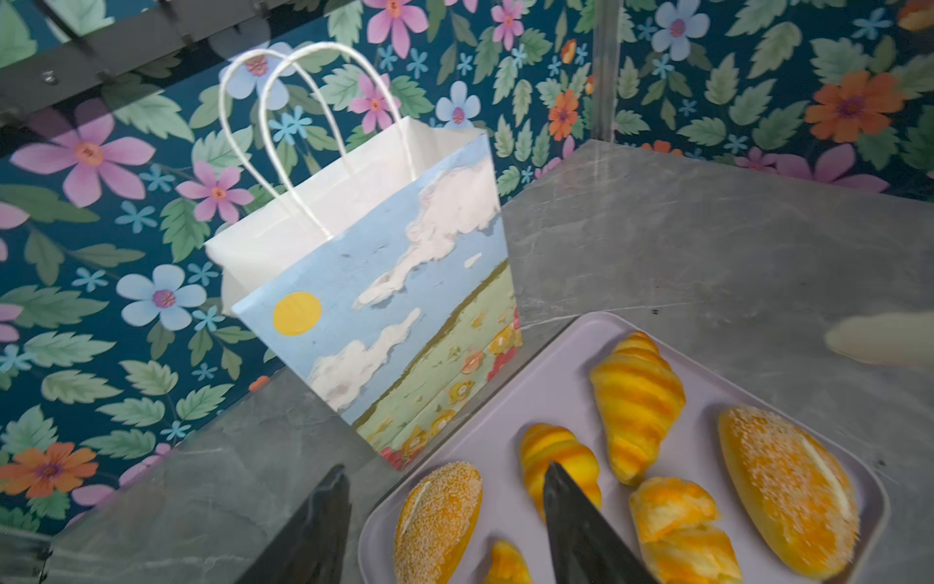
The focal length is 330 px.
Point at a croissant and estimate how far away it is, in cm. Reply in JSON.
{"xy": [637, 384], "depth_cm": 31.0}
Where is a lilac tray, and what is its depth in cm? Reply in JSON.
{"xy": [549, 394], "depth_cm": 37.7}
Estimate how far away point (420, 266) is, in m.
0.263
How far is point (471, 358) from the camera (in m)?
0.363
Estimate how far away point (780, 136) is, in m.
0.525
